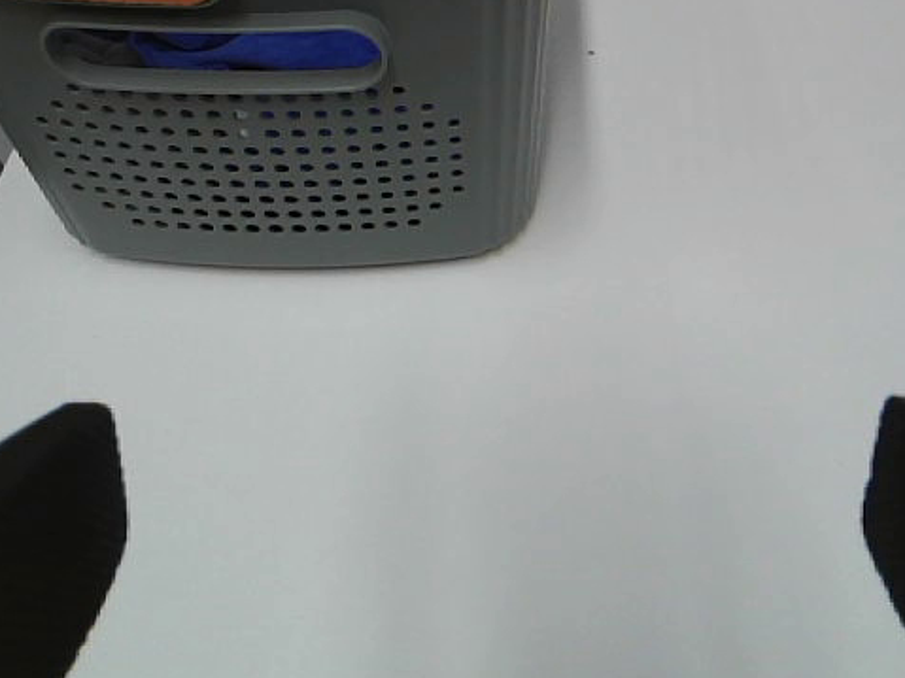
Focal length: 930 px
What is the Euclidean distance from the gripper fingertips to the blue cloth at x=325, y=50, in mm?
approximately 249 mm

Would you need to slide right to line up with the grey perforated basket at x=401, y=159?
no

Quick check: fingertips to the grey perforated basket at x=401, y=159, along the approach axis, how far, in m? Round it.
approximately 0.27 m

